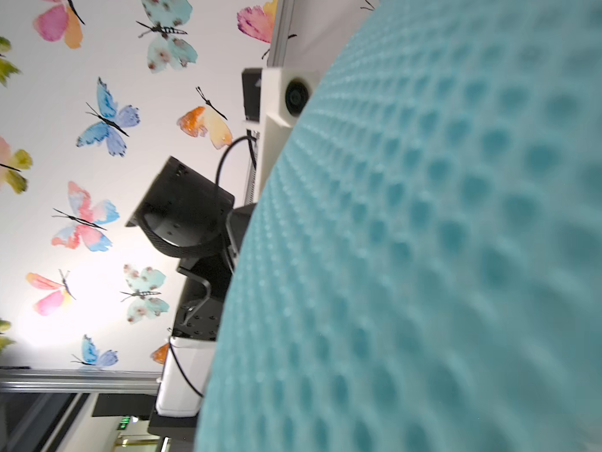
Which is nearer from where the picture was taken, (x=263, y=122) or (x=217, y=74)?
(x=263, y=122)

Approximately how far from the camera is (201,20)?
22.27 inches

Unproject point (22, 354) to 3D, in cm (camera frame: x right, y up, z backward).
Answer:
(-64.6, -27.9, -76.0)

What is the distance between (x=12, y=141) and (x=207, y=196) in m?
0.67

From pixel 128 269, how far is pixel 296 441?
0.78 m

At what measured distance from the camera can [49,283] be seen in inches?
28.36

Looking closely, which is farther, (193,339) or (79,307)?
(79,307)

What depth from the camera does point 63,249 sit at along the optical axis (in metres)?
0.70

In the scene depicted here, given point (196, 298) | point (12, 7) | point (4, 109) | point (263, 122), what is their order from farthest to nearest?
point (4, 109), point (12, 7), point (196, 298), point (263, 122)

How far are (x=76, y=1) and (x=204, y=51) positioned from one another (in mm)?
220

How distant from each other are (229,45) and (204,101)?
0.378ft

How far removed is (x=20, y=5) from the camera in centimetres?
54.8

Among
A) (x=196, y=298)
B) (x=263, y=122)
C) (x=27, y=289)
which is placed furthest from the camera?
(x=27, y=289)

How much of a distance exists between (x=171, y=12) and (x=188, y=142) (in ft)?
0.73

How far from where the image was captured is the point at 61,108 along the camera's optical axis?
24.12 inches

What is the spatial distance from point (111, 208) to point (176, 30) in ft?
1.24

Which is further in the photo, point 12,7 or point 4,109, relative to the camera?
point 4,109

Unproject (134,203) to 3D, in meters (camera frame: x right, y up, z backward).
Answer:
(-0.364, 0.048, -0.683)

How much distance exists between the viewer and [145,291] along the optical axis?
2.463 feet

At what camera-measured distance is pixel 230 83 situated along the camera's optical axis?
61.0 centimetres

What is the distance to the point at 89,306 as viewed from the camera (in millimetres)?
746

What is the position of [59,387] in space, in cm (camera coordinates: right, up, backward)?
(-56.3, -35.3, -75.8)

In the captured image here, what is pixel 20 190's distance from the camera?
659 millimetres
